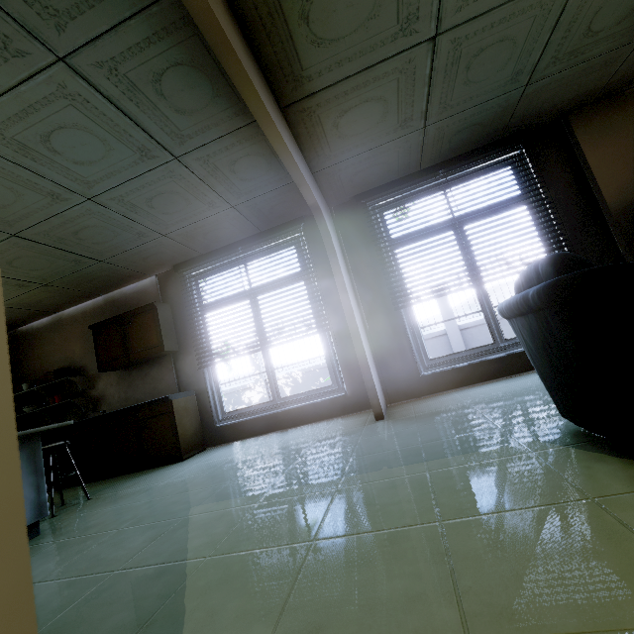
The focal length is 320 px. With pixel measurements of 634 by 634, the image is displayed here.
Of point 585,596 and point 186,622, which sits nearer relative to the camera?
point 585,596

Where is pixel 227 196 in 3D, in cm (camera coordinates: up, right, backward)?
(137, -102, -360)

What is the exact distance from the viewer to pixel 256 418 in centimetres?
445

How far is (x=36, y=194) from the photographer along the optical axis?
2.84m

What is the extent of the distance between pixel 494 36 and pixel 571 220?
7.45 ft

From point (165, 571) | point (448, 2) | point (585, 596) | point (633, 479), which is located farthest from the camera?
point (448, 2)

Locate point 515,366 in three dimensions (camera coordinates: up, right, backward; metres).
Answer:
(-0.58, 2.33, -3.72)

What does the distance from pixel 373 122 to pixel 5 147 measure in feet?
9.85

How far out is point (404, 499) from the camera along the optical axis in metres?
1.42

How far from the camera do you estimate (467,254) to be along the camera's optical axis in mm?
3904

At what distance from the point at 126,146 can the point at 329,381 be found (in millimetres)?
8980

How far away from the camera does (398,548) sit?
1.08m

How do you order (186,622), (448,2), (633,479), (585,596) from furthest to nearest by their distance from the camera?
1. (448,2)
2. (633,479)
3. (186,622)
4. (585,596)

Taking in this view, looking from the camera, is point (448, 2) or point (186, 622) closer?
point (186, 622)

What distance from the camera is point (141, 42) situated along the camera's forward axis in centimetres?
191

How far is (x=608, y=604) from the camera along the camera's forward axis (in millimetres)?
689

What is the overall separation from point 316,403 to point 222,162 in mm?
3048

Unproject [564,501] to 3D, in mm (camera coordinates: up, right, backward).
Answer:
(-636, 850, -1091)

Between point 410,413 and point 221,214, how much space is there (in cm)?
318

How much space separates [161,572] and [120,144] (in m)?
2.91

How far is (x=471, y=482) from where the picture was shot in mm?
1406

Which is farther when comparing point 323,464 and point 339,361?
point 339,361

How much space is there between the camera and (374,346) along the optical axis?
414 cm
